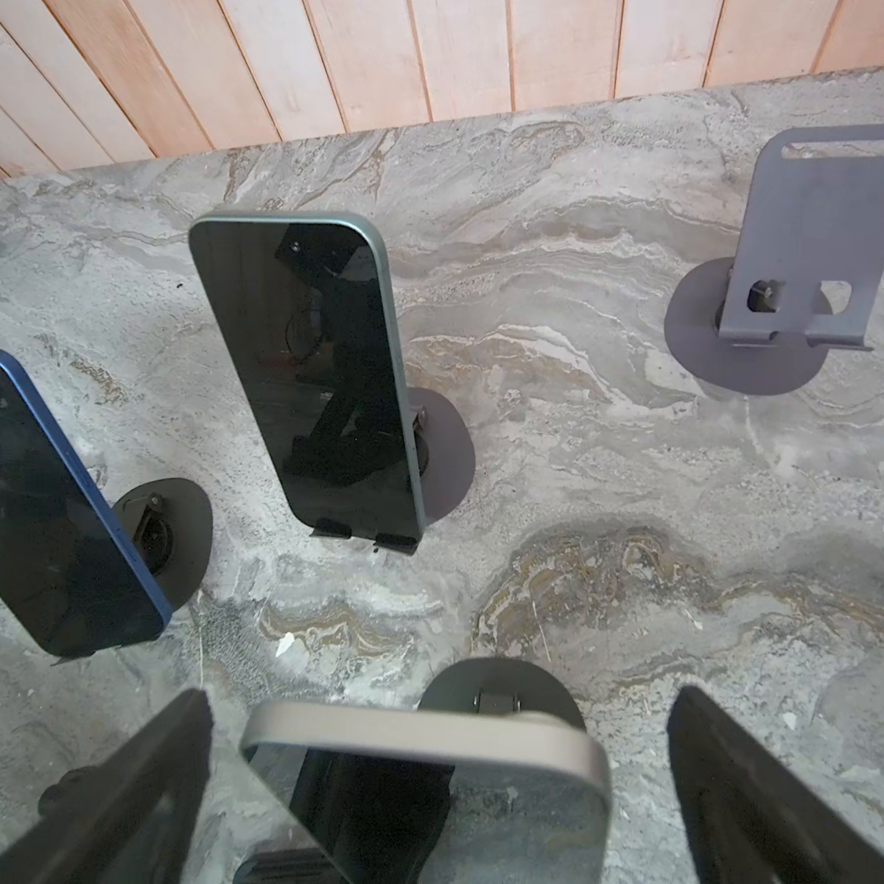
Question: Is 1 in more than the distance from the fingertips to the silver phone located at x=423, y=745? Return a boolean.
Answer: True

